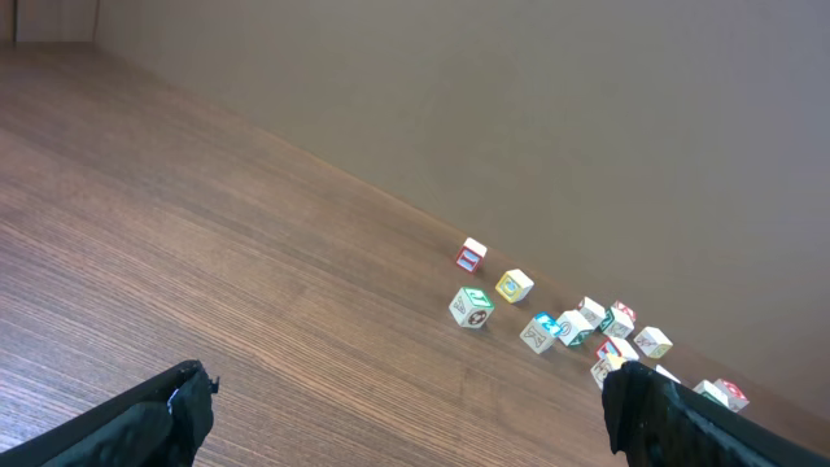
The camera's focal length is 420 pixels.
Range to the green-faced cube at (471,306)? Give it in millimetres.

427

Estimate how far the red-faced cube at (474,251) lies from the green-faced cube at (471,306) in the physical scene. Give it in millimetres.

118

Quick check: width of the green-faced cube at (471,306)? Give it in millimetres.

40

